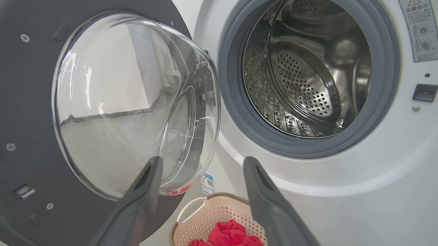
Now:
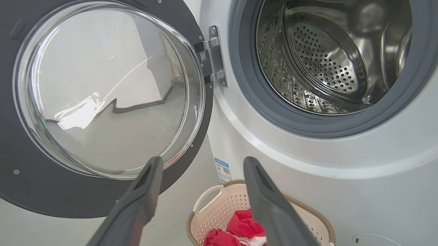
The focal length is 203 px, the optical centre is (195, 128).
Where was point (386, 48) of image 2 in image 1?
[357, 80]
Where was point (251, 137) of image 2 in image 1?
[235, 154]
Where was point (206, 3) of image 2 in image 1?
[200, 28]
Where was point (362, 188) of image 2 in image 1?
[330, 205]
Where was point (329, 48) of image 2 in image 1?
[308, 75]
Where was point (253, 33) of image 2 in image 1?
[241, 59]
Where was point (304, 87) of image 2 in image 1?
[285, 109]
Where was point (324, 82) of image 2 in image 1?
[303, 105]
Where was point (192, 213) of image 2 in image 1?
[176, 223]
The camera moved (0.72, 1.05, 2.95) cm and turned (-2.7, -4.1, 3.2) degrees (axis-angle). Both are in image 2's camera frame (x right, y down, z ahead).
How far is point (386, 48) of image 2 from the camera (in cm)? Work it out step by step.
Match in image 1: (357, 80)
Lens distortion: too large to triangulate
Depth ≈ 46.7 cm
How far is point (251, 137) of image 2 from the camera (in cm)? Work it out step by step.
Match in image 1: (235, 154)
Lens distortion: small
Without the rotation = (235, 154) rotated by (2.7, 4.1, -3.2) degrees = (251, 142)
Shift in y = 142 - 137 = 5 px, too small to triangulate
Depth ≈ 49.5 cm
